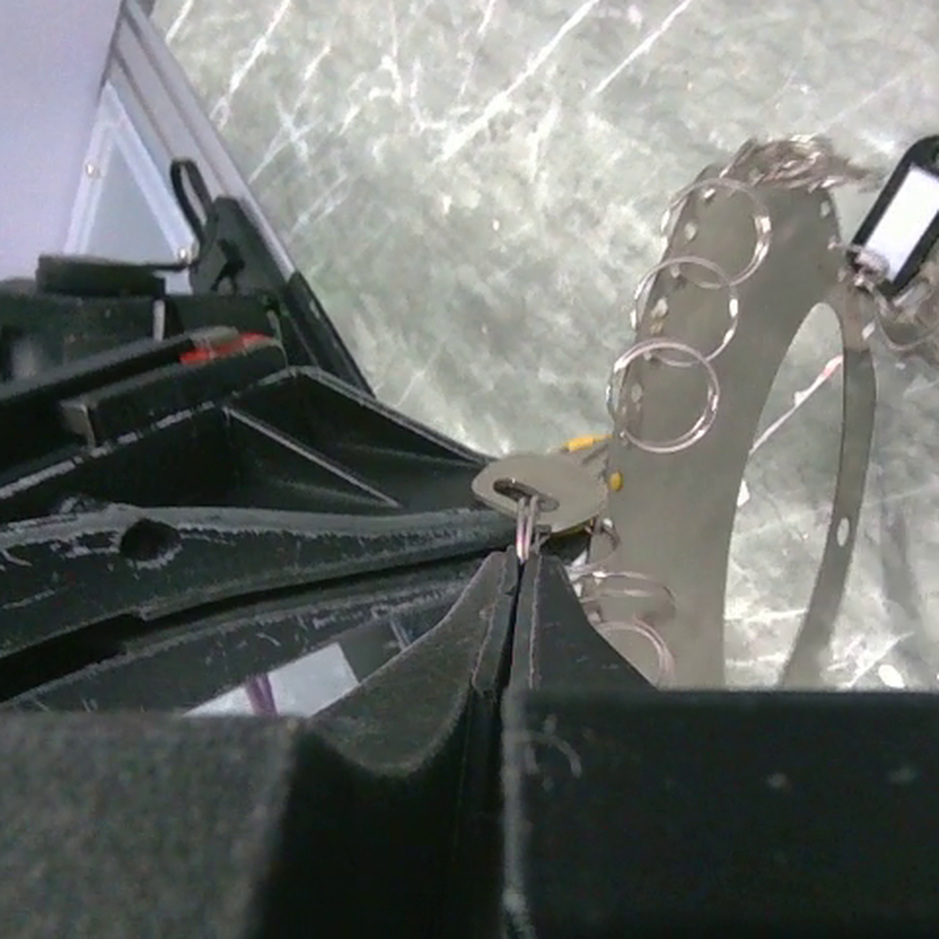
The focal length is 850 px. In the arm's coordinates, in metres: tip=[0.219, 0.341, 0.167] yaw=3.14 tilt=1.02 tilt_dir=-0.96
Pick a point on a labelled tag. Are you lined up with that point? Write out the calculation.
Labelled tag: at (928, 186)
Going straight down, the gripper lands at: (669, 540)
Error right in the image ≈ 0.013 m
Error up in the image ≈ 0.088 m
Image right, in the arm's axes = (cos(yaw), sin(yaw)) = (cos(3.14), sin(3.14)) = (-1.000, 0.002)
Image up, in the arm's axes = (-sin(yaw), cos(yaw)) = (-0.002, -1.000)
Move = error right × image right + error up × image up = 0.013 × (-1.000, 0.002) + 0.088 × (-0.002, -1.000) = (-0.013, -0.088) m
New position = tip + move = (0.219, 0.341) + (-0.013, -0.088) = (0.206, 0.253) m
Distance to move = √((-0.013)² + (-0.088)²) = 0.089 m
Lined up (within 0.02 m)? 0.089 ≥ 0.02, so no
